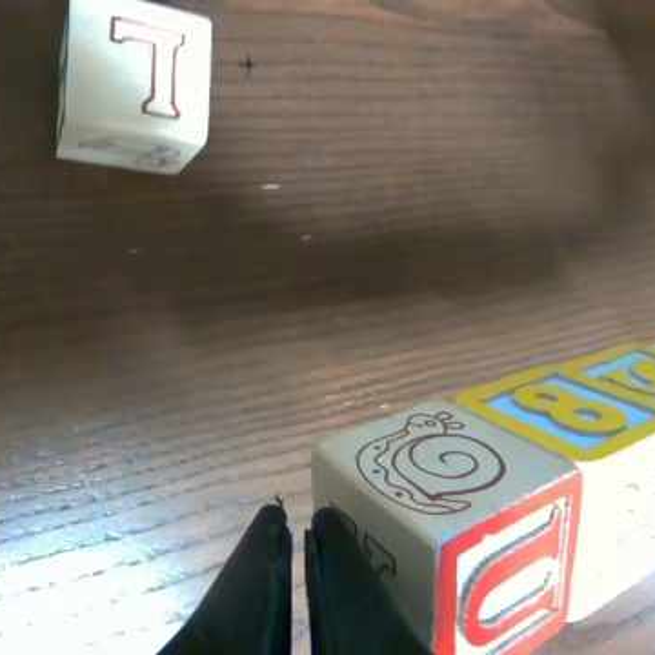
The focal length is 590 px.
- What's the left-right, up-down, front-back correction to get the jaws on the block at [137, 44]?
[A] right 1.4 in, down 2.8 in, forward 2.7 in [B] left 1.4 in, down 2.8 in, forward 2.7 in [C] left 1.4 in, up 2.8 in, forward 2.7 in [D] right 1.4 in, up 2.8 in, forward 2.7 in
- [C] left 1.4 in, up 2.8 in, forward 2.7 in
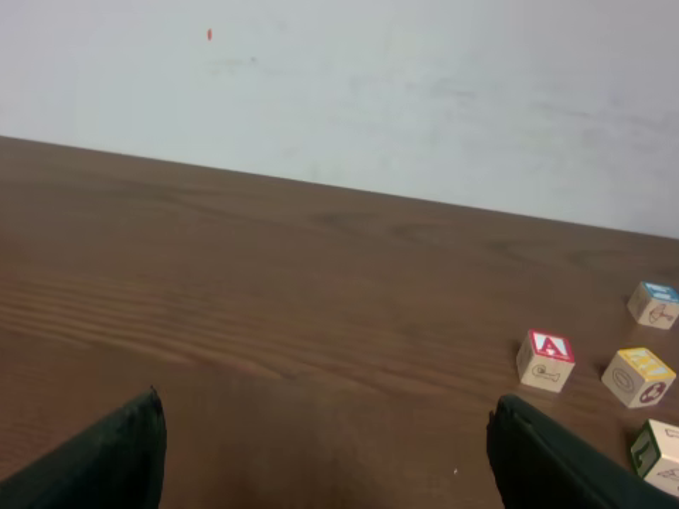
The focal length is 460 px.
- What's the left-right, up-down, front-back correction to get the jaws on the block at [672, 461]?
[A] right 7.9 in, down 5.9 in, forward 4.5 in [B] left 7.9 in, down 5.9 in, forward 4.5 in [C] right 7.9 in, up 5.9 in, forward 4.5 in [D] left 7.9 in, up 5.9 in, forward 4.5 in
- [A] right 7.9 in, down 5.9 in, forward 4.5 in
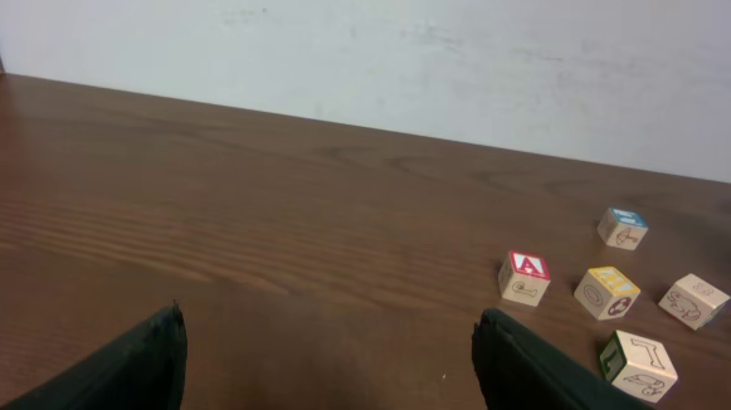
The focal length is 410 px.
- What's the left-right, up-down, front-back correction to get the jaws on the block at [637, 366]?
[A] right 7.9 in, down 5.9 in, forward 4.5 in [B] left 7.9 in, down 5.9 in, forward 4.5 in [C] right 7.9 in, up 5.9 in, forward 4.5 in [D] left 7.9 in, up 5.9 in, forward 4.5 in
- [A] right 7.9 in, down 5.9 in, forward 4.5 in
